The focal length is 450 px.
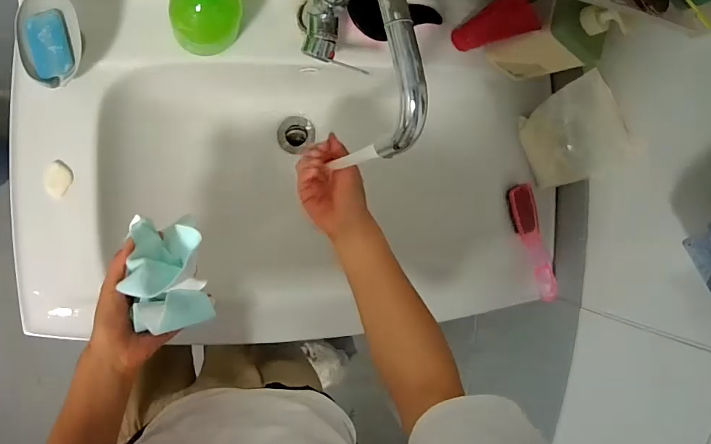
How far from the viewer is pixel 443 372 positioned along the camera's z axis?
43.3 cm

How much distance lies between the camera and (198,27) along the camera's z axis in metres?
0.420

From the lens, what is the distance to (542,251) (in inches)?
26.13

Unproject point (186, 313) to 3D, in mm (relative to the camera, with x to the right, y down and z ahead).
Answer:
(-167, 98, 424)

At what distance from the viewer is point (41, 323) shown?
0.473m

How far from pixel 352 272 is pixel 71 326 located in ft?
1.231

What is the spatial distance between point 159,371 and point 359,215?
40.7cm

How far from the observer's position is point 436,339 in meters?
0.453

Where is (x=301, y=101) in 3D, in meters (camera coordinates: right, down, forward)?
(-0.086, -0.193, 0.693)

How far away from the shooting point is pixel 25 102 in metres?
0.422

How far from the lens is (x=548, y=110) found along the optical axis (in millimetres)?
619

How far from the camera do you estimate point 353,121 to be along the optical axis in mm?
732

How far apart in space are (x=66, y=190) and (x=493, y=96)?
1.987 feet

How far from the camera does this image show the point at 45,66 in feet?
1.254

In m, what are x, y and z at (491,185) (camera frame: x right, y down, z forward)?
(0.207, -0.050, 0.655)
